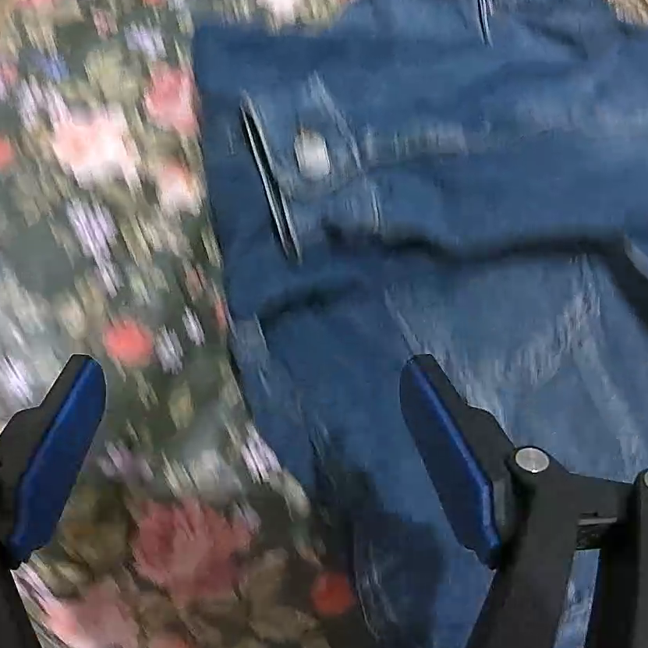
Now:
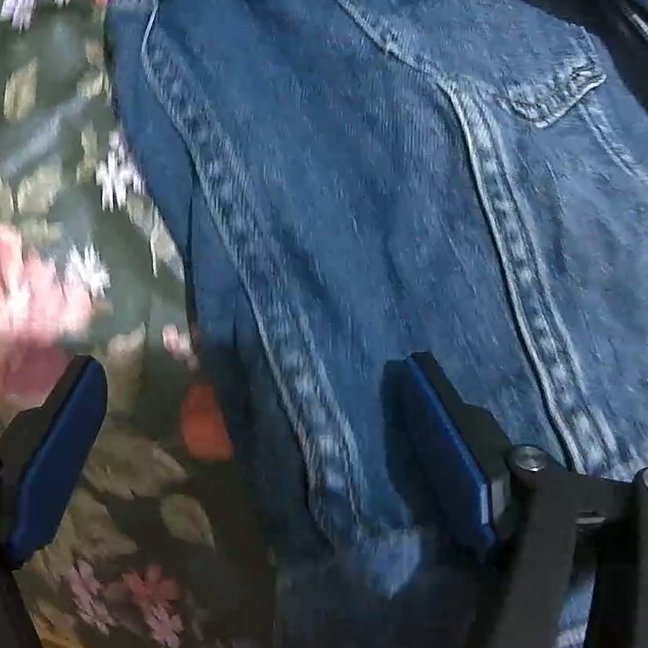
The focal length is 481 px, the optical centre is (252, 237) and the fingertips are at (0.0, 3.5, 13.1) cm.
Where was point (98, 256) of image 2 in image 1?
[252, 507]
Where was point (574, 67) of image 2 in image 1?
[571, 311]
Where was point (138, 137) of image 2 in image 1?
[269, 435]
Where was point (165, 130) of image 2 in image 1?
[288, 428]
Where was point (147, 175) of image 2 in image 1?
[277, 456]
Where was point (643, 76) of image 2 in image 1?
[636, 287]
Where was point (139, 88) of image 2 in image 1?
[266, 405]
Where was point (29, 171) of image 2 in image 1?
[196, 456]
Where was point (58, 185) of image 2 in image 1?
[218, 463]
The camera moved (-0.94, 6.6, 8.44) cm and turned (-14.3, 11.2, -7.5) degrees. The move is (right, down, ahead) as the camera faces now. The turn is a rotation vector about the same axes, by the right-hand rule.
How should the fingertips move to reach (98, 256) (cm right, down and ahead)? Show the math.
In image 1: (252, 507)
Lens distortion: too large to triangulate
Depth by eye ≈ 14.0 cm
Right of the camera = (x - centre x) × depth / focal length = (98 - 252) × 14.0 / 481 = -4.5 cm
Down from the camera = (y - centre y) × depth / focal length = (256 - 237) × 14.0 / 481 = 0.6 cm
Offset = (right, down, depth) - fingertips = (-4.5, 0.6, 14.0) - (0.0, 3.5, 13.1) = (-4.5, -2.9, 0.9) cm
Would closing now pinch that exact spot? no
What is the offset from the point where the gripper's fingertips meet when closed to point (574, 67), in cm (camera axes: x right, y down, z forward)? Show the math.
In image 1: (571, 311)
Lens distortion: too large to triangulate
Depth by eye ≈ 14.3 cm
Right of the camera ≈ 12.2 cm
Down from the camera ≈ -6.4 cm
Offset = (right, down, depth) - fingertips = (12.2, -6.4, 14.3) - (0.0, 3.5, 13.1) = (12.2, -9.9, 1.2) cm
Would closing now pinch that exact spot? no
